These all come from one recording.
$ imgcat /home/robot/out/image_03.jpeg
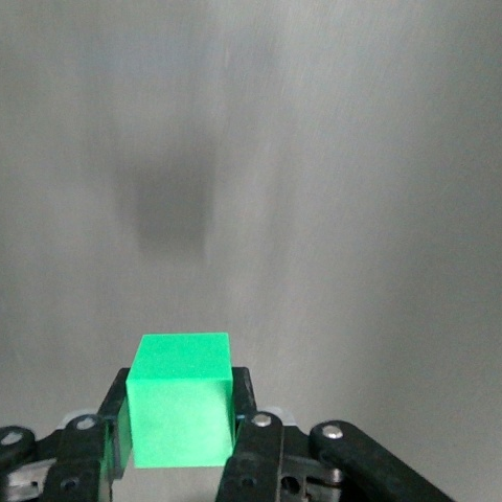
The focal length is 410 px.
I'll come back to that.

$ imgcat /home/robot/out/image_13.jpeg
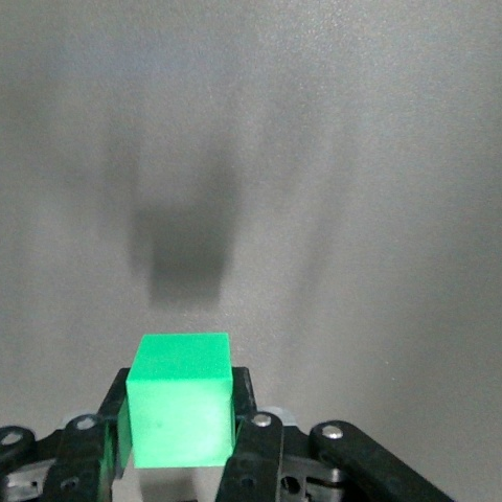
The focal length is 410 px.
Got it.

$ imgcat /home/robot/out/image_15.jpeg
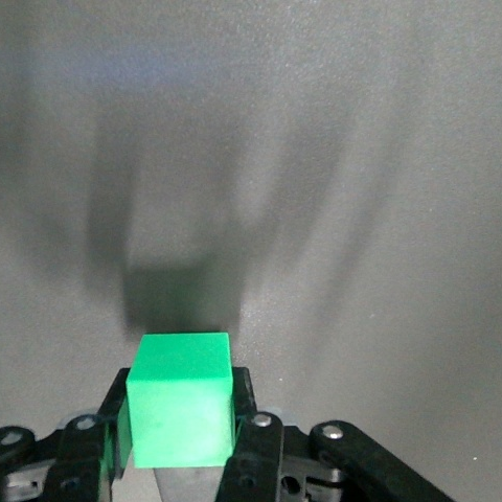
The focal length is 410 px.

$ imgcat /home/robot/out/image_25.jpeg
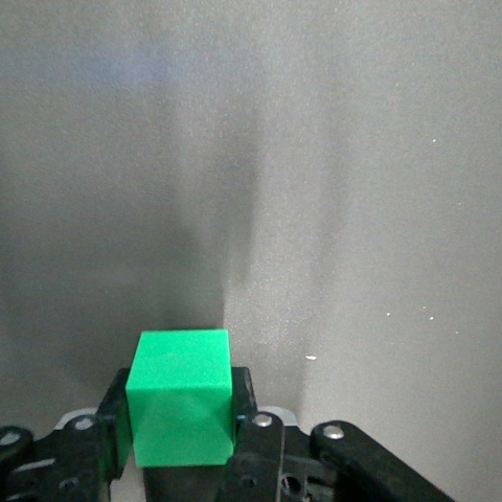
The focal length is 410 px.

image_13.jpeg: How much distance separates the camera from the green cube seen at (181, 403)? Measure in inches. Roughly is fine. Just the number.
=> 5
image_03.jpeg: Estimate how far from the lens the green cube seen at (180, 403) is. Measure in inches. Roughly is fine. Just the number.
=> 5
